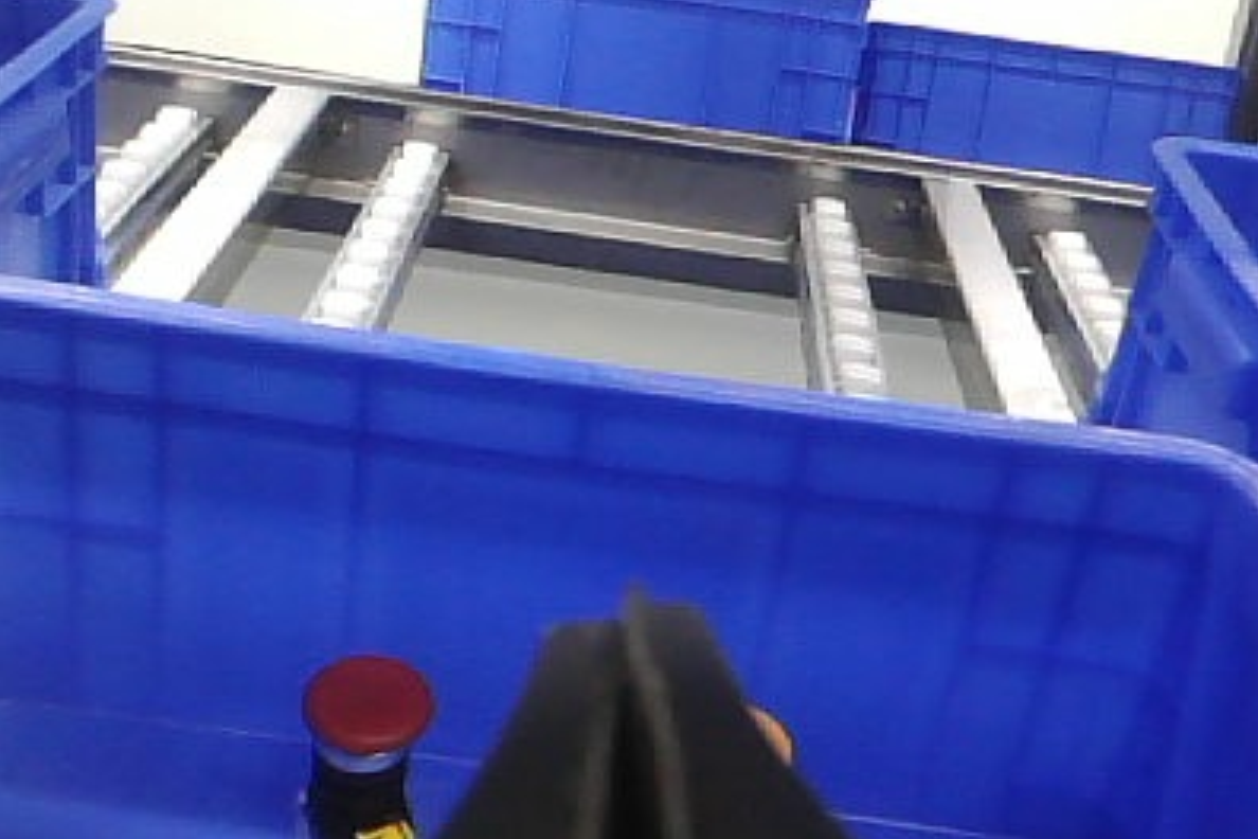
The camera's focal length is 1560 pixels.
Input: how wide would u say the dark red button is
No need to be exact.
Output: 0.04 m
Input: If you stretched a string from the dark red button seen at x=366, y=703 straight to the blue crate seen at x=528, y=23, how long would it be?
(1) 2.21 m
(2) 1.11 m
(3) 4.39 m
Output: 2
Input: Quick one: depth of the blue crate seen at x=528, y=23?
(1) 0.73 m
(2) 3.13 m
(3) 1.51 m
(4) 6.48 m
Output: 3
